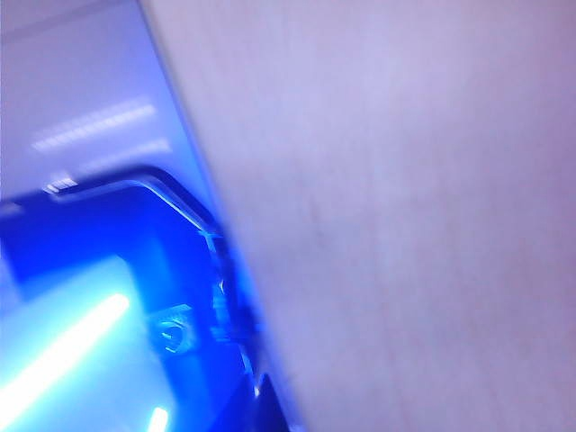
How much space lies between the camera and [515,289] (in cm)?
7.4

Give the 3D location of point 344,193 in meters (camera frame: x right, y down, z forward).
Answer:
(0.009, -0.004, 0.071)

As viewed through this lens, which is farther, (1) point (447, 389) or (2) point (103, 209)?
(2) point (103, 209)

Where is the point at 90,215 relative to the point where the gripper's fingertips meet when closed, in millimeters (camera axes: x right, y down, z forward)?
(-55, -37, 33)

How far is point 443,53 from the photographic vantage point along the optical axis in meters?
0.066

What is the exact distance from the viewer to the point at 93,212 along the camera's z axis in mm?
129

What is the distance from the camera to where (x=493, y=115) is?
0.225 ft

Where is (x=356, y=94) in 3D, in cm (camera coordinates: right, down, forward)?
(1.0, -2.0, 6.8)

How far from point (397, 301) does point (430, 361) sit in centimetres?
1.4

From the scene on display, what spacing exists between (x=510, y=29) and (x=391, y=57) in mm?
19

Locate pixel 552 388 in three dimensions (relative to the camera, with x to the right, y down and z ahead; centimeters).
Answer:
(4.9, 3.3, 7.8)

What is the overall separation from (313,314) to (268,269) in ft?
0.039

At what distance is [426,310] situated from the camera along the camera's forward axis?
7.5 centimetres

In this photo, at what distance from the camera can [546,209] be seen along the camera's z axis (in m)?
0.072

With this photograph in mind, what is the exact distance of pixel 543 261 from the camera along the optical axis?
0.241 feet

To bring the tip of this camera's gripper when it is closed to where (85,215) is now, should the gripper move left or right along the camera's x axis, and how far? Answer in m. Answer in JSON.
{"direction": "left", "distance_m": 0.056}

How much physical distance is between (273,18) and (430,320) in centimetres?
5.9

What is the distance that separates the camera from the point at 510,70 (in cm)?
6.7

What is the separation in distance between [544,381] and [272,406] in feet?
0.173

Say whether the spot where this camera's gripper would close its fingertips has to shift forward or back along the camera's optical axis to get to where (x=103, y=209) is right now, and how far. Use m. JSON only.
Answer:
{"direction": "forward", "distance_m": 0.032}

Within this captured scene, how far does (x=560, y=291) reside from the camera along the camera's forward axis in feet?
0.245

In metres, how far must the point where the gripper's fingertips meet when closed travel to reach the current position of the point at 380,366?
0.033

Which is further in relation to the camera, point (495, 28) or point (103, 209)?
point (103, 209)

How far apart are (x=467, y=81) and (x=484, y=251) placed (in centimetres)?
2.9

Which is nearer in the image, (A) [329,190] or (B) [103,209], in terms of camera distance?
(A) [329,190]
